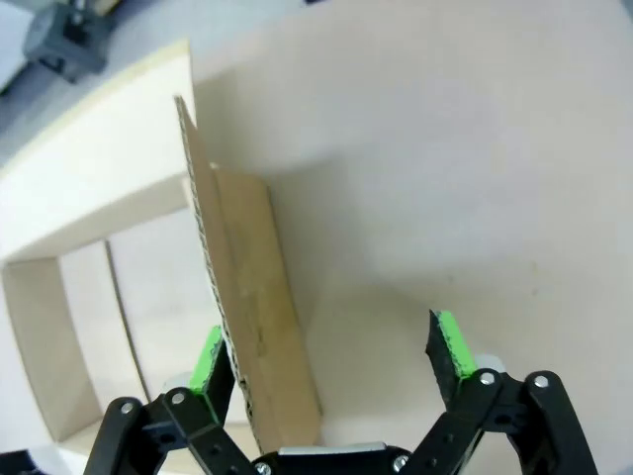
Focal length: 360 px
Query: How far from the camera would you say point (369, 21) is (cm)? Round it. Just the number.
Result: 31
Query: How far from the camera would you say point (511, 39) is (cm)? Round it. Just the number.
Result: 27
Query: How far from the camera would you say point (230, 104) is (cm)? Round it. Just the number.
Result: 35
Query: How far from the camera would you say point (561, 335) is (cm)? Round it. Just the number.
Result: 28
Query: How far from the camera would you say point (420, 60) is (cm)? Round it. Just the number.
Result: 30
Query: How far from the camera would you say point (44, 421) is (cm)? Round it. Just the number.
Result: 33
